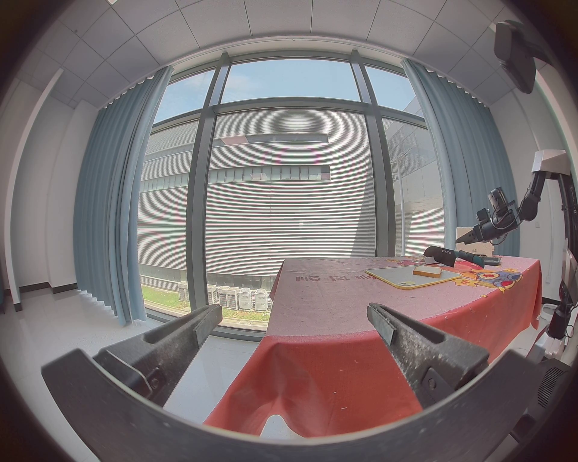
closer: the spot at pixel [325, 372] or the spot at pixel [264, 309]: The spot at pixel [325, 372].
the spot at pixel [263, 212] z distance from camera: 1200 millimeters.
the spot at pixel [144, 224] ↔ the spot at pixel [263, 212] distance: 1247 millimeters.
